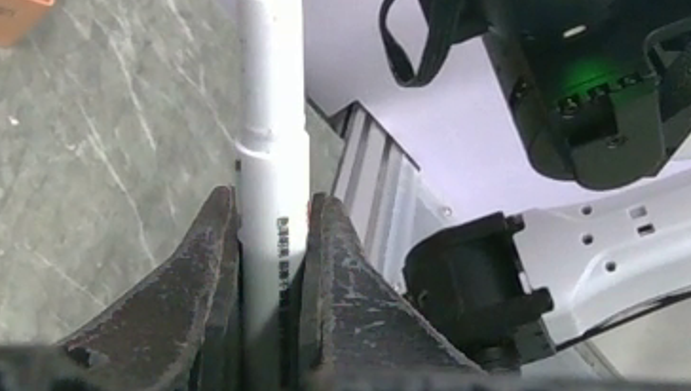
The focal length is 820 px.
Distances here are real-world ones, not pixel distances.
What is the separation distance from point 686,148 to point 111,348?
275 millimetres

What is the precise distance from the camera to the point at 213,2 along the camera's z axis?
651 millimetres

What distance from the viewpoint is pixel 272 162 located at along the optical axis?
10.2 centimetres

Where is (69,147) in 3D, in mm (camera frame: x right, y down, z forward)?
(-153, -27, 449)

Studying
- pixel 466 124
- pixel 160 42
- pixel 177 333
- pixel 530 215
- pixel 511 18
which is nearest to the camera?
pixel 177 333

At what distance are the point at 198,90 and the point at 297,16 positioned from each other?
49.3cm

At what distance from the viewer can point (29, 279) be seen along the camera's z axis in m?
0.388

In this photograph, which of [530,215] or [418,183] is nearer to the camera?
[530,215]

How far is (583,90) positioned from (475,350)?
0.729 ft

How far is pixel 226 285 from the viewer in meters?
0.098

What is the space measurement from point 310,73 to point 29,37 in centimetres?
31.9

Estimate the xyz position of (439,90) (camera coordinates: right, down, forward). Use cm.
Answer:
(8.5, -9.6, 74.2)

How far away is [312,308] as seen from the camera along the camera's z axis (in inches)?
3.62

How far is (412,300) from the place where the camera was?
1.566ft

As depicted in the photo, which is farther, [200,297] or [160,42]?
[160,42]

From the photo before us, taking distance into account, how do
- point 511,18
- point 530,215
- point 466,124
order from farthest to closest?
point 466,124, point 530,215, point 511,18

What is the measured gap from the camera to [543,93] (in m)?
0.270

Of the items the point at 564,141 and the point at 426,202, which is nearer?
the point at 564,141

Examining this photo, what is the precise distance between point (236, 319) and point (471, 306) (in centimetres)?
36.4

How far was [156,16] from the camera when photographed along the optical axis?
0.575 m

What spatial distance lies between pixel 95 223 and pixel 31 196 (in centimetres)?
3.9

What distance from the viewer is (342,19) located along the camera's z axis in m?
0.708

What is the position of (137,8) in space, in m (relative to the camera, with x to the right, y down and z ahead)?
(-0.147, -0.132, 0.563)
